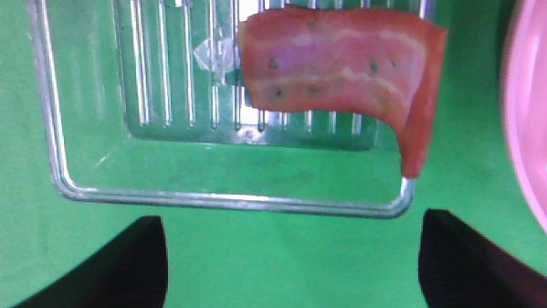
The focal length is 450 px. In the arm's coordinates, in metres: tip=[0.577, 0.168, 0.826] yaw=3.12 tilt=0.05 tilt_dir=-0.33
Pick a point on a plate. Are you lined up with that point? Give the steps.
Plate: at (544, 46)
Spot straight below the gripper: (296, 127)
Offset right in the image ≈ 0.098 m
Offset up in the image ≈ 0.042 m
Image right, in the arm's axes = (cos(yaw), sin(yaw)) = (cos(3.12), sin(3.12)) = (-1.000, 0.022)
Image up, in the arm's axes = (-sin(yaw), cos(yaw)) = (-0.022, -1.000)
Move = offset right × image right + offset up × image up = 0.098 × (-1.000, 0.022) + 0.042 × (-0.022, -1.000) = (-0.099, -0.040) m
New position = tip + move = (0.577, 0.168) + (-0.099, -0.040) = (0.478, 0.128) m
Length of the move = √((-0.099)² + (-0.040)²) = 0.107 m
Lined up (within 0.02 m)? 0.107 ≥ 0.02, so no
